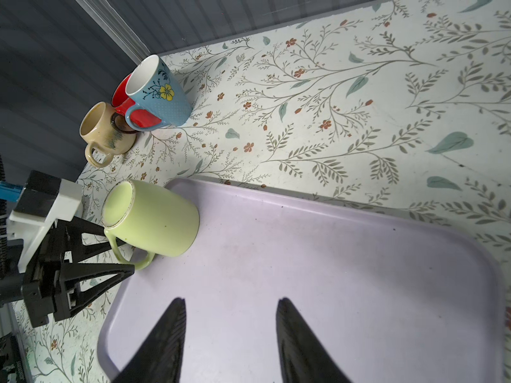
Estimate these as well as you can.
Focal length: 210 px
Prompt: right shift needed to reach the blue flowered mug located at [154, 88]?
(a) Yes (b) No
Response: b

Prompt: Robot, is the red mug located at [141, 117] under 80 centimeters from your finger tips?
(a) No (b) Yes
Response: b

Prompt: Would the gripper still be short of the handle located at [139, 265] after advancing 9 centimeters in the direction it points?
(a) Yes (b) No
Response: a

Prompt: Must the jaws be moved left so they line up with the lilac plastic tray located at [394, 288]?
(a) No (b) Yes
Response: a

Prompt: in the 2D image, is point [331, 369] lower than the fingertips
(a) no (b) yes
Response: b

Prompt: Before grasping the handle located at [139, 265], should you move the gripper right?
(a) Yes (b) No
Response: b

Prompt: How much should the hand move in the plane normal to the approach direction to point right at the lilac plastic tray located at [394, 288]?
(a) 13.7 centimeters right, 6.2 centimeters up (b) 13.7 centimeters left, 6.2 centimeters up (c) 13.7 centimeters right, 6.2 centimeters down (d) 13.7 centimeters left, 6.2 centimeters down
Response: c

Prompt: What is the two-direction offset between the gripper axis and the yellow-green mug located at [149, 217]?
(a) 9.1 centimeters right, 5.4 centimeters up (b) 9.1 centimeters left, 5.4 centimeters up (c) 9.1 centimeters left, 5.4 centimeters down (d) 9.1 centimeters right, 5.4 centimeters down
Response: c

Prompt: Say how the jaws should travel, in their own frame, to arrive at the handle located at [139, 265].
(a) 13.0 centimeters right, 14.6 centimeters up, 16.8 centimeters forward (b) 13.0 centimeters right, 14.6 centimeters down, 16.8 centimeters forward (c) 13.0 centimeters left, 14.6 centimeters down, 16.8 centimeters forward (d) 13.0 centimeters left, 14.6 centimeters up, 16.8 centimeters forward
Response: c

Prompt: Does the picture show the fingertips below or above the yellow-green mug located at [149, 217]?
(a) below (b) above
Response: a

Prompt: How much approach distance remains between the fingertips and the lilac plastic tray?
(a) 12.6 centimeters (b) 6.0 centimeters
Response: b

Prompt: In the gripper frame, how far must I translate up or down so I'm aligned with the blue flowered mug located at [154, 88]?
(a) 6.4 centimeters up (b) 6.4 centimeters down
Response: a

